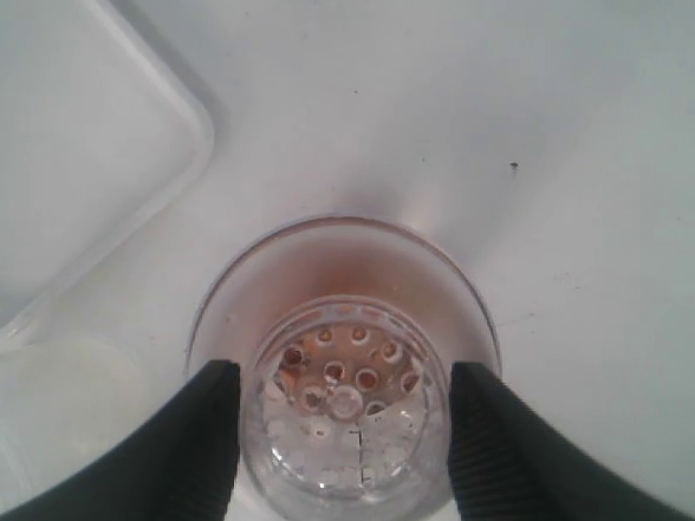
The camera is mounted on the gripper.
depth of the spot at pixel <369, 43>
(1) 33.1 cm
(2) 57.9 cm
1
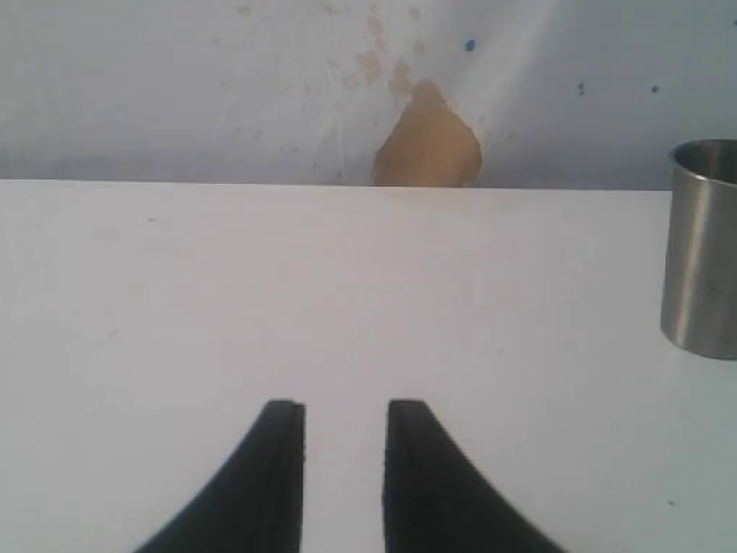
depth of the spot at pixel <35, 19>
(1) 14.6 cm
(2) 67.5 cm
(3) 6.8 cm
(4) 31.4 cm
2
